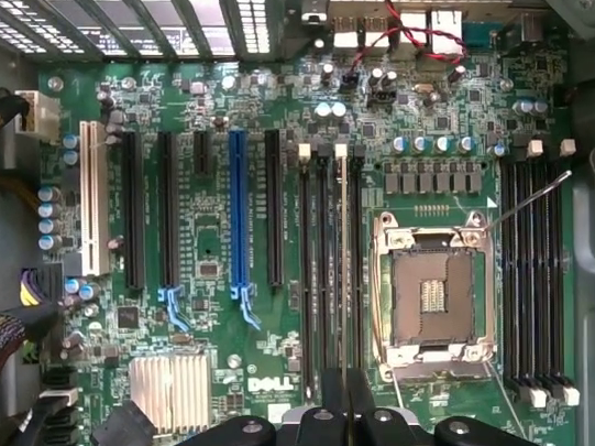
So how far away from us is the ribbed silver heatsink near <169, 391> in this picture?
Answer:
about 0.252 m
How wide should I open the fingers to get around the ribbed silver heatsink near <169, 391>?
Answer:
about 0.045 m
